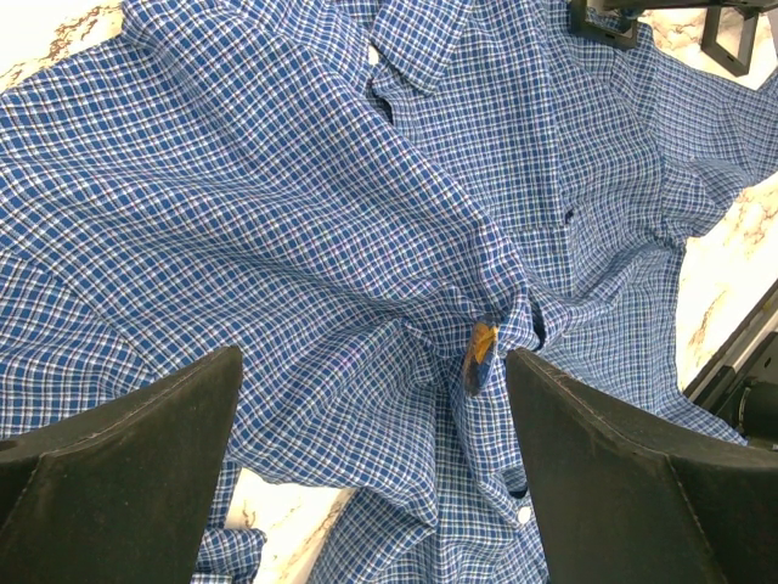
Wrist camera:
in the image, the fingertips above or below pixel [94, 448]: above
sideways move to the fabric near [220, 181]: left 8 centimetres
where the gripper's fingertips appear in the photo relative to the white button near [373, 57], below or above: below
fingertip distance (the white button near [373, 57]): 21 centimetres
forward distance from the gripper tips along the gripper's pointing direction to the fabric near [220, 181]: 12 centimetres
